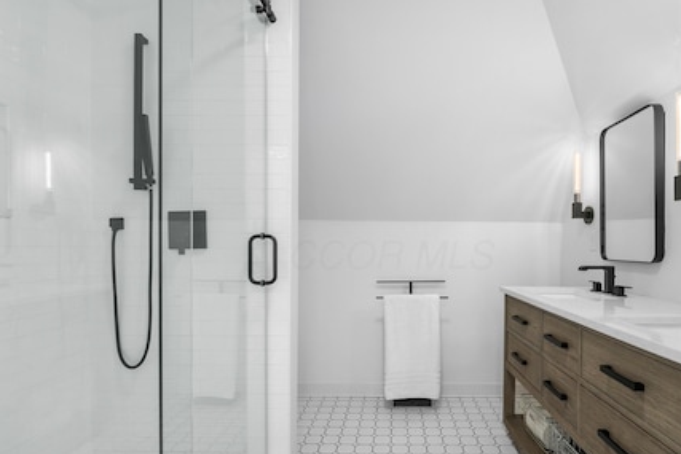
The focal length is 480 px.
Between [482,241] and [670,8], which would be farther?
[482,241]

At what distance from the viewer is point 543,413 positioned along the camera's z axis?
218 centimetres

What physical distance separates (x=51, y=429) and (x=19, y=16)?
1.35 metres

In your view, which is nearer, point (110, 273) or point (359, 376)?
point (110, 273)

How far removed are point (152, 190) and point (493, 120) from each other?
211 centimetres

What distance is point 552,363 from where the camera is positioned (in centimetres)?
184

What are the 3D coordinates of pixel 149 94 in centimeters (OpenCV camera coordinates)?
(-55, -39, 152)

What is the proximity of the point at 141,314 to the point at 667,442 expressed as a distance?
4.85ft

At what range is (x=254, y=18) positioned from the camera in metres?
2.21

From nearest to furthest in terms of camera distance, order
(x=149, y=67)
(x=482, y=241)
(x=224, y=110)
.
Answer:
(x=149, y=67) < (x=224, y=110) < (x=482, y=241)

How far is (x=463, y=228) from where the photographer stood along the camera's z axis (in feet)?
10.9

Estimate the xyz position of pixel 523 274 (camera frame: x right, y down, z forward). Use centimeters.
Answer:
(130, 34, 326)

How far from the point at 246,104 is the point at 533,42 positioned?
161 centimetres

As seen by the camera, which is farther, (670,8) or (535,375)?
(535,375)

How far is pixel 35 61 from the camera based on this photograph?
5.76ft

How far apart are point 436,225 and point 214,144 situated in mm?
1947

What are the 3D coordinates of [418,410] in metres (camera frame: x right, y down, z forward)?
(0.51, 1.19, 3.02)

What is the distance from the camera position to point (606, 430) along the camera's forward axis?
134 centimetres

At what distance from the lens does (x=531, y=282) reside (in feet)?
10.7

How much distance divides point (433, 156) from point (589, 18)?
115 centimetres

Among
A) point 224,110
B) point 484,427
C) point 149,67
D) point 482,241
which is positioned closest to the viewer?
point 149,67

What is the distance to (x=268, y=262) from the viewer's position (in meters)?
2.25

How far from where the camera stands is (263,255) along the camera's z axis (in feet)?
7.32
